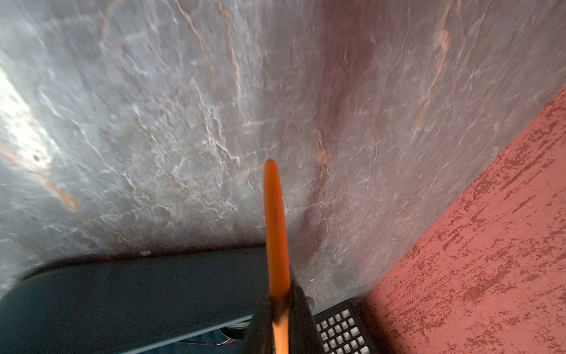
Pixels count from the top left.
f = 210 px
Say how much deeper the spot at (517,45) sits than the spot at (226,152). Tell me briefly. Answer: Estimated 4.8 cm.
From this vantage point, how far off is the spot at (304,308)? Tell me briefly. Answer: Somewhere near 7.9 cm.
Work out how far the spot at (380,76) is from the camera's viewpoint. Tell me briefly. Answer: Maybe 15.1 cm.
